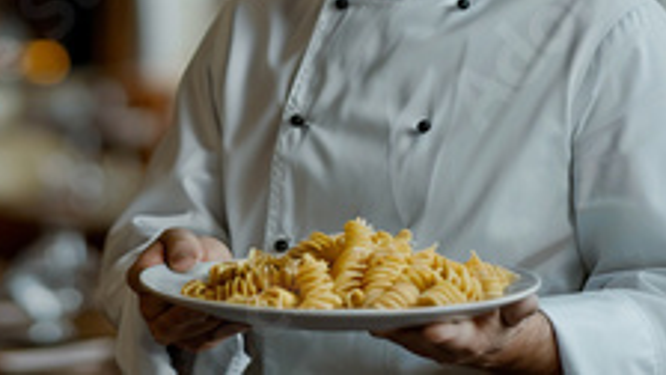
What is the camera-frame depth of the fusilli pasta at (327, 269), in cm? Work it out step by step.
Opposite edges: (187, 282), (514, 280)
Physical span across the line of sight ≈ 26.1 cm
Span in pixels = √((514 - 187)² + (282 - 280)²) = 327 px
Focal length ≈ 1890 px
Distance = focal length × physical span / span in pixels = 1890 × 26.1 / 327 = 150.9 cm
